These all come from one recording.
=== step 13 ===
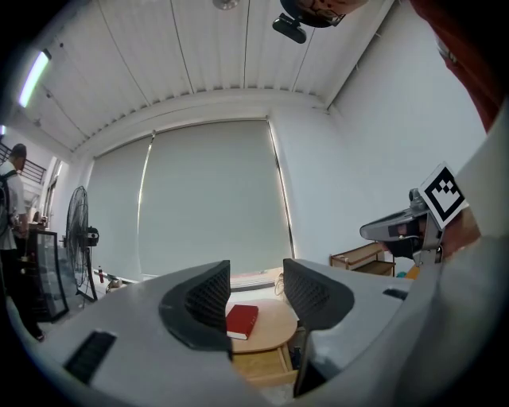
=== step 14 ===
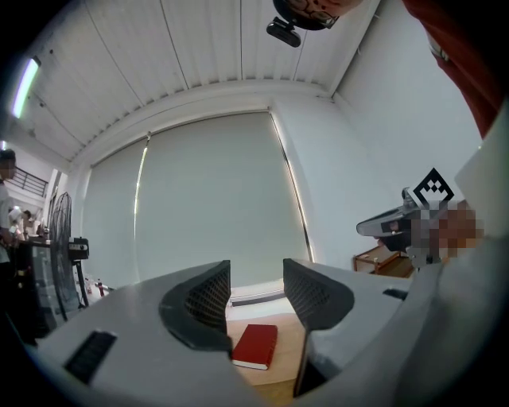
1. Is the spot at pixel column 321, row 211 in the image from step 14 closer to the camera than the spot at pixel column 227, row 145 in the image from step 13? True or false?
True.
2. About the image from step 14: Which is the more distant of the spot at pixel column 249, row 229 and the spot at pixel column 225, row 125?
The spot at pixel column 225, row 125.
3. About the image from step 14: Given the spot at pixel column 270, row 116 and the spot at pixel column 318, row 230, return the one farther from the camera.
The spot at pixel column 270, row 116.
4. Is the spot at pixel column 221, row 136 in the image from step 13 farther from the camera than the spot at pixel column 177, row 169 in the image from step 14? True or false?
True.
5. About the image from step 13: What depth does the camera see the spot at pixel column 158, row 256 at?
106.3cm.
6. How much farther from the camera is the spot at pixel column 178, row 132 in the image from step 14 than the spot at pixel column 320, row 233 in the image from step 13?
18.5cm.
